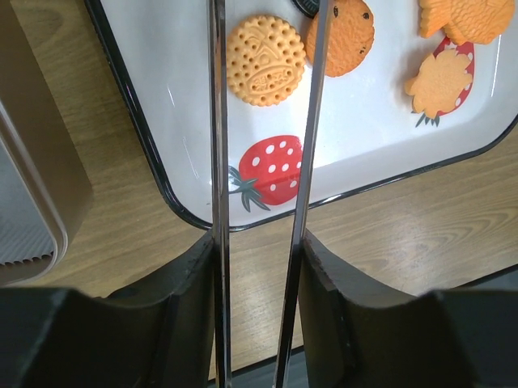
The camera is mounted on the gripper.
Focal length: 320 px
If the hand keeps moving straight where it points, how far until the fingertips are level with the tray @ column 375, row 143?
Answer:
About 0.092 metres
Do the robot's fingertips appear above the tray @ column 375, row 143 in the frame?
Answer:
No
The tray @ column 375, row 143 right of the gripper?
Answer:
Yes
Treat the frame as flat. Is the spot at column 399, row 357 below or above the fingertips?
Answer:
Below
